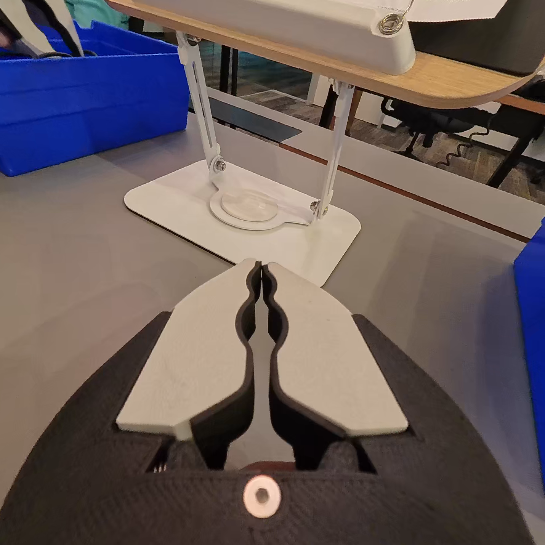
### Has the surface at (263, 109) got more than 1300 millimeters of space between it and the camera? Reply YES or NO.
NO

### From where this photo was taken, how far away is the surface at (379, 356)?
81 millimeters

### does the surface at (43, 117) sit closer to the lens than the surface at (120, 263) does
Reply YES or NO.
NO

### Taking depth into account, what's the distance between the surface at (263, 109) and the surface at (263, 338)?
586 millimeters

### Not the pixel distance, the real one: how far is the surface at (162, 321) from the surface at (311, 111)?
4247 millimeters

